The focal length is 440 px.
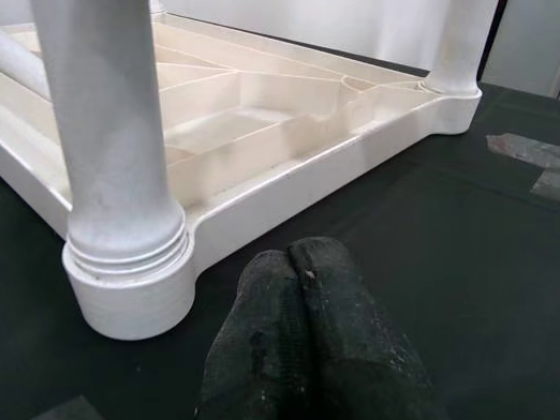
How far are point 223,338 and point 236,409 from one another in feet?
0.045

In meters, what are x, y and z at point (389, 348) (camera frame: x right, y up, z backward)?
(0.015, -0.020, -0.062)

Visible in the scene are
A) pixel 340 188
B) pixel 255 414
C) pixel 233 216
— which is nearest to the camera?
pixel 255 414

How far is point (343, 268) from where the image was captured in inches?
3.13

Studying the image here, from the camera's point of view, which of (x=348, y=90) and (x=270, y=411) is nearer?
(x=270, y=411)

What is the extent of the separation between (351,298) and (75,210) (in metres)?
0.088

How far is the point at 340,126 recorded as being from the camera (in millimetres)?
269

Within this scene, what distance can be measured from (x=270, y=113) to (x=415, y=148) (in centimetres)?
9.7

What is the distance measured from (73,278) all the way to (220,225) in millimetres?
53

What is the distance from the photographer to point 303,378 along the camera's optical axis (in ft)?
0.199

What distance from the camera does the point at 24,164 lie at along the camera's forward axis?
0.174 meters

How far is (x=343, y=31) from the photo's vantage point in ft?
2.215

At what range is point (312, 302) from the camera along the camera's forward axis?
7.1cm

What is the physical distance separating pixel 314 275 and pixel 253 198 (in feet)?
0.309

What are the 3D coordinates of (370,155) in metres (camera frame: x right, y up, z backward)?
(0.048, 0.029, -0.238)

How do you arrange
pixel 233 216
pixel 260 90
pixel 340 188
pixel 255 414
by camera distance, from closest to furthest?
pixel 255 414, pixel 233 216, pixel 340 188, pixel 260 90

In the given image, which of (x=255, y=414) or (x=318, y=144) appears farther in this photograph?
(x=318, y=144)

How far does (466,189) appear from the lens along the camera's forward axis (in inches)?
9.73

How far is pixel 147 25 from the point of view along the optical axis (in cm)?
10.4

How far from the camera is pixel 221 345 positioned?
0.218 ft

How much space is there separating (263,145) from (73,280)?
0.120 meters

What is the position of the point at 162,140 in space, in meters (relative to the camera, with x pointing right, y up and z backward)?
(-0.031, 0.018, -0.116)

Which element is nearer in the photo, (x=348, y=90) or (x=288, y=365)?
(x=288, y=365)
